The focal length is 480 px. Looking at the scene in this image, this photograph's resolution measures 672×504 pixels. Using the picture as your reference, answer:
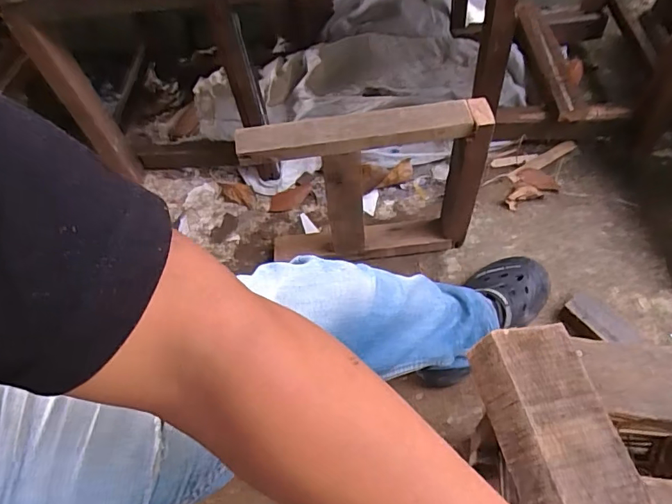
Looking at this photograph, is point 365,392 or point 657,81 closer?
point 365,392

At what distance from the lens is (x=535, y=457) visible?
307 mm

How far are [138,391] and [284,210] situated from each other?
813 mm

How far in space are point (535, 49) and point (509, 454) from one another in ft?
3.313

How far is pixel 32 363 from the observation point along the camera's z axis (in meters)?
0.167

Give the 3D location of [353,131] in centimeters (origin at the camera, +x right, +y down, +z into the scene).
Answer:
(2.5, -16.8, 67.1)

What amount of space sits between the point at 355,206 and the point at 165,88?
0.723 metres

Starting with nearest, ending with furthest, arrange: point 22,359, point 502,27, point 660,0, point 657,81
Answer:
point 22,359, point 502,27, point 657,81, point 660,0

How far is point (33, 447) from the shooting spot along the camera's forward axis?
34.9 centimetres

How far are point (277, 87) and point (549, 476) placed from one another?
0.978 m

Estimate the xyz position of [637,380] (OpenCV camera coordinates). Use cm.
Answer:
(23.5, 10.0, 37.5)

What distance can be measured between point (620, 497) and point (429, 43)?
1027 millimetres

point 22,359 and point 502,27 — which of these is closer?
point 22,359

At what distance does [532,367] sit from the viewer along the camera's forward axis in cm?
33.6

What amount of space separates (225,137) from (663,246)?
0.895m

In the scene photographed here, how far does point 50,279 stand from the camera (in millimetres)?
160

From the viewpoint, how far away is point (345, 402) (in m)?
0.208

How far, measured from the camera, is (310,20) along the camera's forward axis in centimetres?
121.5

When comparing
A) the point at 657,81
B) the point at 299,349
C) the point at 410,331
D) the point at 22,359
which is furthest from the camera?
the point at 657,81

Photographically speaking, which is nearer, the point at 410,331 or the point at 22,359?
the point at 22,359

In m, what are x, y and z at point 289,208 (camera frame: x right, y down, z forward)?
(-0.096, -0.089, 0.991)

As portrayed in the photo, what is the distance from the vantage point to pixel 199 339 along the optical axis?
0.622 ft

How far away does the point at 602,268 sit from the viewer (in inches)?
34.16
